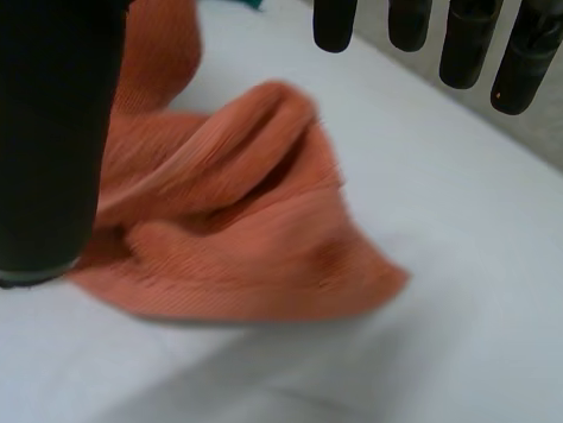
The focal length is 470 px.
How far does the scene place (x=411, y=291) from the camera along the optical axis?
0.287 metres

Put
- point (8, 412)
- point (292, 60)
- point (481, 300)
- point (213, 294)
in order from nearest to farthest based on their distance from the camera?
point (8, 412), point (213, 294), point (481, 300), point (292, 60)

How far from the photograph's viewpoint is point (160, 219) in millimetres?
241

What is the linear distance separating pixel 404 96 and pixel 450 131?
0.077 meters

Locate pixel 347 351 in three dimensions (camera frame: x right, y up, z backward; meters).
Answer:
(0.034, -0.071, -0.236)

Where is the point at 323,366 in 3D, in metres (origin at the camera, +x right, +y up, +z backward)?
(0.021, -0.075, -0.225)

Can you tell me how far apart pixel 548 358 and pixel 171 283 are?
23.1cm

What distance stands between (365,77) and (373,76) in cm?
2.2

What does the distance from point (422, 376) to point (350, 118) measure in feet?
0.931

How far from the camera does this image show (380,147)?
16.99 inches

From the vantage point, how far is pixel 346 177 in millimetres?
368

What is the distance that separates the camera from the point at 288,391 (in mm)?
209

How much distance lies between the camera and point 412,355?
0.246 metres

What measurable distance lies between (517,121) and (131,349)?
22.10 inches

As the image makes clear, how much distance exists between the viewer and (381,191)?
369 mm

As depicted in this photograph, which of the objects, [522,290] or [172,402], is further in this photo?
[522,290]

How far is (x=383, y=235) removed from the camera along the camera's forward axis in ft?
1.059

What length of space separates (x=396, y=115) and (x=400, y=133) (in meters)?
0.044

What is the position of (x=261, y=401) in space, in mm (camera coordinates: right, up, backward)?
(-8, -82, -202)

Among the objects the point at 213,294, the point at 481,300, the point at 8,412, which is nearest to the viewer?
the point at 8,412

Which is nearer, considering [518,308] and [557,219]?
[518,308]

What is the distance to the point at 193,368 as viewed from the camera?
0.204 m

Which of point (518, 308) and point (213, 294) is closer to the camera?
point (213, 294)
